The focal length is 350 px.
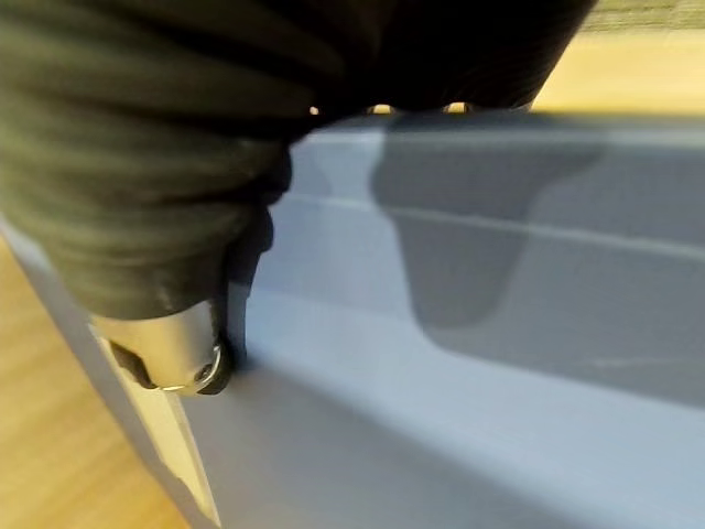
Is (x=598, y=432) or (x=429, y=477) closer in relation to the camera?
(x=598, y=432)

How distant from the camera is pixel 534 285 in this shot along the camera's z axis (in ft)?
0.196

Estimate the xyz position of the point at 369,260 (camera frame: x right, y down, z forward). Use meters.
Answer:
(0.007, -0.004, 0.074)

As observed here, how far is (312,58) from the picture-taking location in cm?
5.8

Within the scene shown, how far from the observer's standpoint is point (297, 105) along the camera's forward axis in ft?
0.220

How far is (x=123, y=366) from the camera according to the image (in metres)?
0.107

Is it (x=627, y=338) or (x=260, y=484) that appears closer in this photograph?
(x=627, y=338)

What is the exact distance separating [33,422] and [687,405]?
0.762 feet

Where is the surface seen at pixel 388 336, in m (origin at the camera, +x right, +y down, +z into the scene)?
(0.012, 0.013, 0.080)

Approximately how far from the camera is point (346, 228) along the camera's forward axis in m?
0.073

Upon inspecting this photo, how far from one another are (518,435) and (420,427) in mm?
23

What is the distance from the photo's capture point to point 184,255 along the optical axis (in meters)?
0.077

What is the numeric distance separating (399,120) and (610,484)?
78mm

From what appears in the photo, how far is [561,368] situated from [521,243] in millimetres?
24

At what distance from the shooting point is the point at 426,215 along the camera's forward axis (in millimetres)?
63

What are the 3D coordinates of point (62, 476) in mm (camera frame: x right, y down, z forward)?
(-142, 101, 179)

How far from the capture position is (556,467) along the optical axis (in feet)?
0.231

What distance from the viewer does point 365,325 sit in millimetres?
83

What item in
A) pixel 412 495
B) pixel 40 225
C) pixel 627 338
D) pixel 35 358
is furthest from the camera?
pixel 35 358

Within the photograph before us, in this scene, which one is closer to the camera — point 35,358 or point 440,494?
point 440,494

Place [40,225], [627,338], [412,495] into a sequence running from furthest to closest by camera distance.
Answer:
[412,495]
[40,225]
[627,338]

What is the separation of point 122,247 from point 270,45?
50 millimetres

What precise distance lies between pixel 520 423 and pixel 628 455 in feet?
0.057
